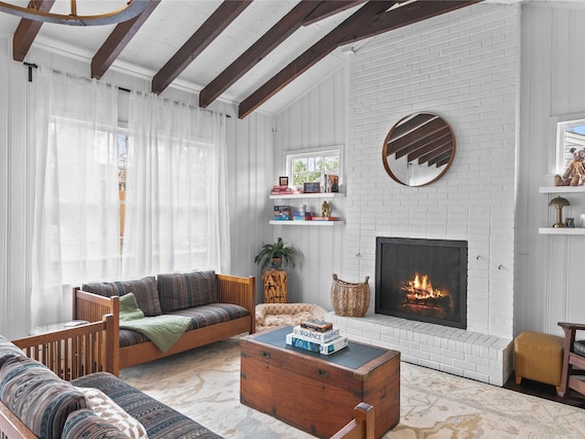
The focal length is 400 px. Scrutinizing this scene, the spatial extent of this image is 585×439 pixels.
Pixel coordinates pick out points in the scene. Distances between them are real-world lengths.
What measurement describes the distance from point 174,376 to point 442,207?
9.64ft

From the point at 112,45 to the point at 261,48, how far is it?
1413mm

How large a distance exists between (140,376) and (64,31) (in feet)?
10.0

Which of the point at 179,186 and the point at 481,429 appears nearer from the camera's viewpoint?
the point at 481,429

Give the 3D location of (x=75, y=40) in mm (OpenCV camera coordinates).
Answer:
(-1957, -1616, 3723)

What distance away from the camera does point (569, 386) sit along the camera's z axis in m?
2.97

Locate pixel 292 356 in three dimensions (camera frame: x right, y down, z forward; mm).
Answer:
(1, 911, 2699)

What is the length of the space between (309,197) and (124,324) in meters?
2.75

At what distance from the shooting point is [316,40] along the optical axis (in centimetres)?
454

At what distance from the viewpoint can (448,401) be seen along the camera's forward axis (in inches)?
118

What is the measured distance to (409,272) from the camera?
13.9ft

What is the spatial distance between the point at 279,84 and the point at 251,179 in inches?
52.4

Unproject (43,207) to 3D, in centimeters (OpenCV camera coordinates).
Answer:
(-218, -11, 363)

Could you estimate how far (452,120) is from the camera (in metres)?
3.95

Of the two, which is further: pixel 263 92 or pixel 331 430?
pixel 263 92

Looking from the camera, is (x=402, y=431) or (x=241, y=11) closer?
(x=402, y=431)

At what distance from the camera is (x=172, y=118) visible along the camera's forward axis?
15.1 feet

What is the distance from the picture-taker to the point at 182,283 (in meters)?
4.32

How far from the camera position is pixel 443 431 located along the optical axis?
2.58 m

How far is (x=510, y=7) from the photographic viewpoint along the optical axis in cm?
360

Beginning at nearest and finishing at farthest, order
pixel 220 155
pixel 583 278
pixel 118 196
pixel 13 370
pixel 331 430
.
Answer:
pixel 13 370, pixel 331 430, pixel 583 278, pixel 118 196, pixel 220 155

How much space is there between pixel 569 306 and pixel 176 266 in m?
3.94

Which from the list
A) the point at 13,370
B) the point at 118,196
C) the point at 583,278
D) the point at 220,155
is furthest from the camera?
the point at 220,155
